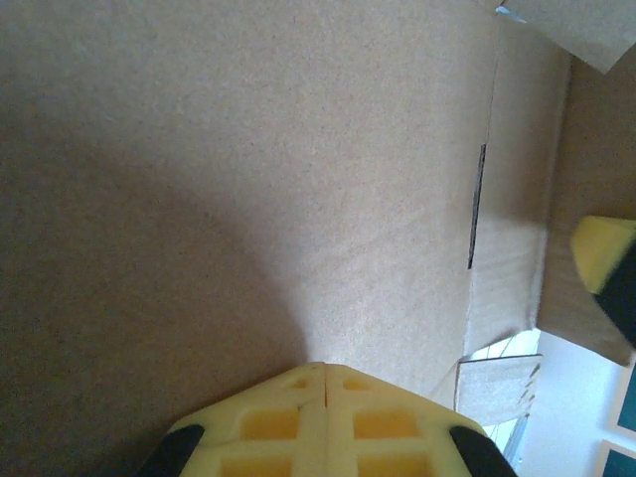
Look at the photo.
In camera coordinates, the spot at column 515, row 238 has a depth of 21cm.
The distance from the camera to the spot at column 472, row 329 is 20cm.
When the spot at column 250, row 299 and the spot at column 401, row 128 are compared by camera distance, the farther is the spot at column 401, row 128.
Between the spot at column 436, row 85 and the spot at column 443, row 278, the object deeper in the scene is the spot at column 443, row 278.
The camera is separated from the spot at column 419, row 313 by 14cm.
